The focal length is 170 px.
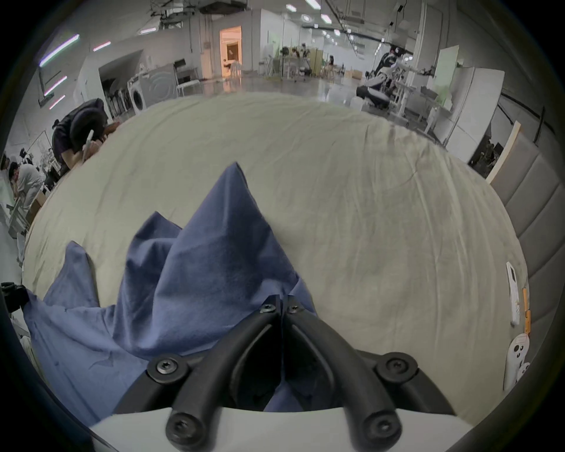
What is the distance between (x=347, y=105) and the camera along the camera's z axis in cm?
224.8

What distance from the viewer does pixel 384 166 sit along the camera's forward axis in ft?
0.795

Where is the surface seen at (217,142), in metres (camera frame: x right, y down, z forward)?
(-0.117, -0.150, 0.259)

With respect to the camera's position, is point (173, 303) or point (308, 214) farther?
point (308, 214)

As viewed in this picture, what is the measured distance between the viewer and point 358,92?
2408 millimetres

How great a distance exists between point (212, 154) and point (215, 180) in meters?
0.074

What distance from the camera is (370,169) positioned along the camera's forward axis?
23.0cm

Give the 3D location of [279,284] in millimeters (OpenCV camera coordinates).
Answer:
(-2, 45, 126)

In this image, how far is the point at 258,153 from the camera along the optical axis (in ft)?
0.778

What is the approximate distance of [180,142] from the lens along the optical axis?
26.7cm

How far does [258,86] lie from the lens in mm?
3076

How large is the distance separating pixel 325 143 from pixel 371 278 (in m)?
0.236

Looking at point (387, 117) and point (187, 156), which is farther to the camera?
point (387, 117)

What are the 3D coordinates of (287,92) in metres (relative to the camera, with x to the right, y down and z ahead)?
(0.092, -2.684, 2.648)

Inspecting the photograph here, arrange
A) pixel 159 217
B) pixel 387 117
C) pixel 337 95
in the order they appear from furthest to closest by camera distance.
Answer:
pixel 337 95 → pixel 387 117 → pixel 159 217

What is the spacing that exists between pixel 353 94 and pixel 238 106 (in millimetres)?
4303

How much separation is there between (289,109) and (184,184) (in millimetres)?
348

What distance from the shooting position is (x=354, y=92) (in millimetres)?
3203

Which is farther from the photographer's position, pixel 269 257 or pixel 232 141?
pixel 232 141

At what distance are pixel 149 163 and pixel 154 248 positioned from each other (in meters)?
0.219

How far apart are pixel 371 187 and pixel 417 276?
130 millimetres

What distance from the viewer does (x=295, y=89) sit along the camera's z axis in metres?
2.857

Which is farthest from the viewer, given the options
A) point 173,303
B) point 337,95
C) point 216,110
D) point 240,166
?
point 337,95
